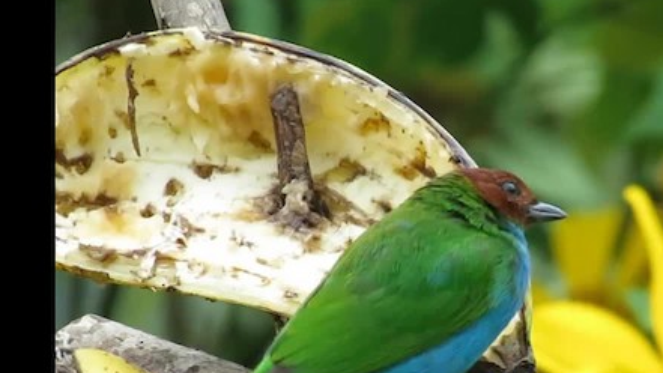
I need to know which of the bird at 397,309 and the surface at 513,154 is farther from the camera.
the surface at 513,154

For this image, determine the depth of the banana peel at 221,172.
around 67.5 cm

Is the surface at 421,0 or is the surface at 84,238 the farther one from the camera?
the surface at 421,0

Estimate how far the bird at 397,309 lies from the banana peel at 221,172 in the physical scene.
around 6.4 cm

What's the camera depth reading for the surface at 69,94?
around 66.6 cm

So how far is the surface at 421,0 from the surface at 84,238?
around 31.9 cm

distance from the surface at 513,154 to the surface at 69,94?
around 38.8 cm

